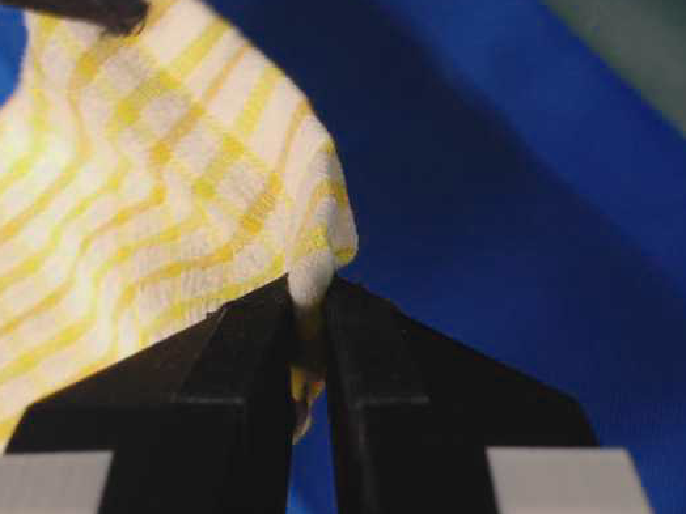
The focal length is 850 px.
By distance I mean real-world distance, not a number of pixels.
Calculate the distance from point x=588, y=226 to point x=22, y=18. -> Estimated: 19.5 cm.
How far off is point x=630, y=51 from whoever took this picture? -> It's 24.8 cm away.
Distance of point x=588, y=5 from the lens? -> 25.4 cm or so.
